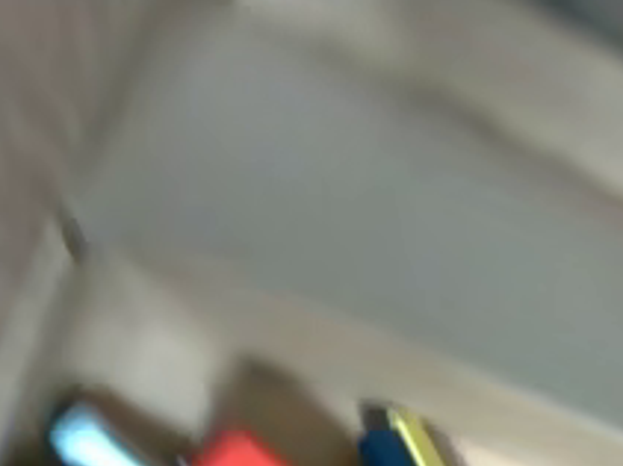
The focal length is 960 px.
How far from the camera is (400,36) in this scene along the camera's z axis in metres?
0.34

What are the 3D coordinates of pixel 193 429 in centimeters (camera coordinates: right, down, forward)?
(-3.6, 6.1, 30.1)

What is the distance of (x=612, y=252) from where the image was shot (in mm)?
308

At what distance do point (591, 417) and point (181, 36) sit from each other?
0.518 ft

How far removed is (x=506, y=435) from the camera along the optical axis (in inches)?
11.38

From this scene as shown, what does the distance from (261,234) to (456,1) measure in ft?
0.49

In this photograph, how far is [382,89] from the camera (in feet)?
1.05

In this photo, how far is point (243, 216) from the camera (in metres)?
0.24

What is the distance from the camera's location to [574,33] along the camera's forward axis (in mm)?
363

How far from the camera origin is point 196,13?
308mm

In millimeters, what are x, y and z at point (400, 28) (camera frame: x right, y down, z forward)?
(32, -70, 341)

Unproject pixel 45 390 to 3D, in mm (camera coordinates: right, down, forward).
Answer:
(-77, 47, 291)

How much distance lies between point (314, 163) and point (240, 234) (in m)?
0.05

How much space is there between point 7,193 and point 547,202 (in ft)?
0.55

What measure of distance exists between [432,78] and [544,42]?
0.133ft

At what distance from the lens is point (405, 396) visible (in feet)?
0.93

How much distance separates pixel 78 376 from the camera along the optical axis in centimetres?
29.5

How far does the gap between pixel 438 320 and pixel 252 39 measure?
11.6 centimetres
